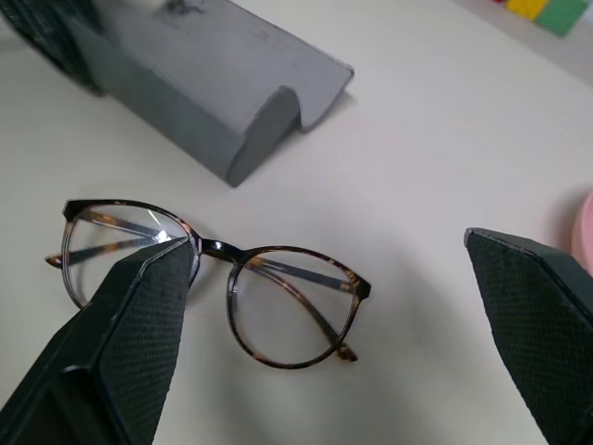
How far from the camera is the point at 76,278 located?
14.7 centimetres

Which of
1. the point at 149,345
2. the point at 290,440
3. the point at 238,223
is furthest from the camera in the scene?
the point at 238,223

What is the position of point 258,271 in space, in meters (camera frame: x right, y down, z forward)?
(-0.016, 0.021, 0.166)

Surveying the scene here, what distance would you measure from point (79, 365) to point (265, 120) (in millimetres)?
147

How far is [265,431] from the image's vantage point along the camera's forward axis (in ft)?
0.420

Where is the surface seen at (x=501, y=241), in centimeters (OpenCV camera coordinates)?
(4.6, 0.4, 8.7)

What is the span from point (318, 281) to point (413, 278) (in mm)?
45

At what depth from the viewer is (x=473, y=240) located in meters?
0.100

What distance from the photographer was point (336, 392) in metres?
0.142

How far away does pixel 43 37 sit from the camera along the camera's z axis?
0.626 feet

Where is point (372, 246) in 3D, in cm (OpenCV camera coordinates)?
(3.7, 1.1, 18.6)

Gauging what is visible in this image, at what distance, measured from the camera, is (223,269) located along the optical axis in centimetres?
16.4

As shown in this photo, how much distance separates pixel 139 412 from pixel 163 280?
0.082 feet

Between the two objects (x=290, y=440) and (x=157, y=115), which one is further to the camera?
(x=157, y=115)

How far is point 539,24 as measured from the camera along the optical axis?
461 mm

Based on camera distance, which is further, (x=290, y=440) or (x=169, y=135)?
(x=169, y=135)

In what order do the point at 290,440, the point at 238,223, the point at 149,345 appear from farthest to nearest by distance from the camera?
the point at 238,223, the point at 290,440, the point at 149,345

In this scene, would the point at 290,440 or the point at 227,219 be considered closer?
the point at 290,440

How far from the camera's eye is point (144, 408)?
0.068 m

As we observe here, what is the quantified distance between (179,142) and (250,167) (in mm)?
39

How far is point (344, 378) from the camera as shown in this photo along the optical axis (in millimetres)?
146

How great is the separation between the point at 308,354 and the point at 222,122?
107mm
